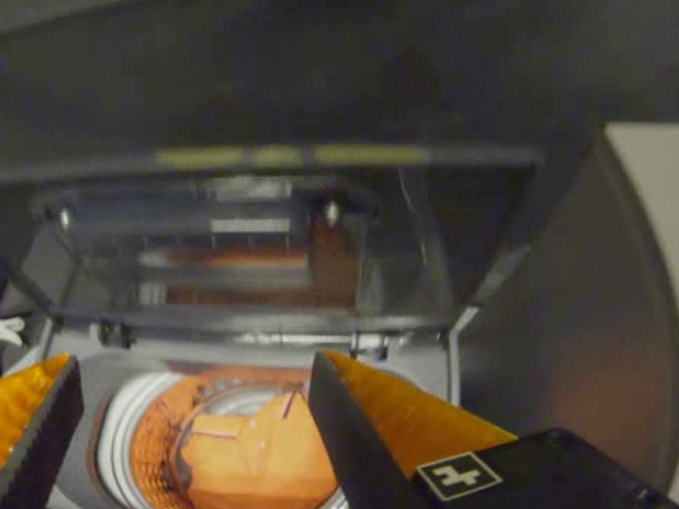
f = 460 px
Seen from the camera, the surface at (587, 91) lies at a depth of 0.59 metres.
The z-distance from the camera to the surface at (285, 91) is 0.52 metres.
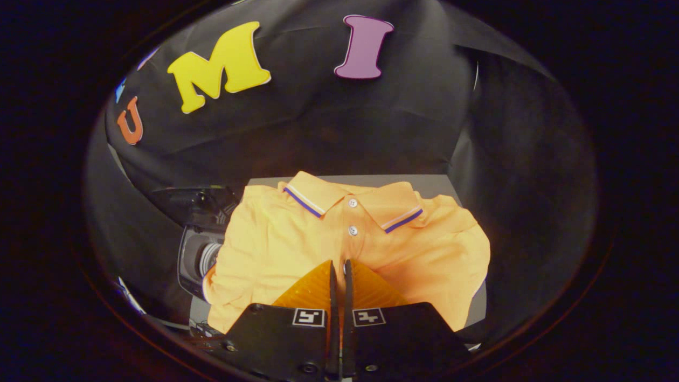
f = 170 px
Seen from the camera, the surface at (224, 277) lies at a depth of 0.15 metres.
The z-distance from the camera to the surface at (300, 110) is 0.49 metres.
